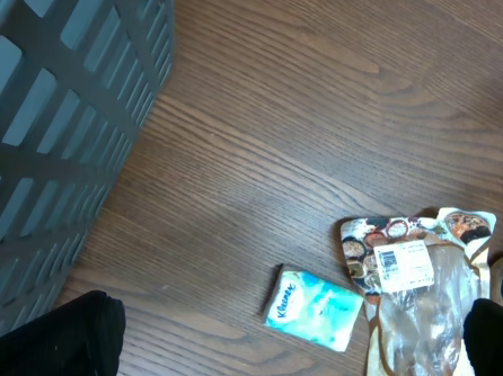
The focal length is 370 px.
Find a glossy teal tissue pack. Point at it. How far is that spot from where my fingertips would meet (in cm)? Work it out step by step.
Where the fingertips would meet: at (286, 314), depth ≈ 9.5 cm
Glossy teal tissue pack: at (312, 307), depth ≈ 30.9 cm
Ahead = object depth - fingertip depth = 30.9 - 9.5 = 21.4 cm
Right of the fingertips ≈ 2.0 cm
Down from the fingertips ≈ 7.1 cm
Straight-line distance = sqrt(ahead^2 + right^2 + down^2) = sqrt(21.4^2 + 2.0^2 + 7.1^2) = 22.6 cm
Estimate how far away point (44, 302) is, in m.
0.26
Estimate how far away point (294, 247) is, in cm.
34.0
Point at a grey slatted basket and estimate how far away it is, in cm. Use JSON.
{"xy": [52, 48], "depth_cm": 12.5}
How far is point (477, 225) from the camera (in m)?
0.34
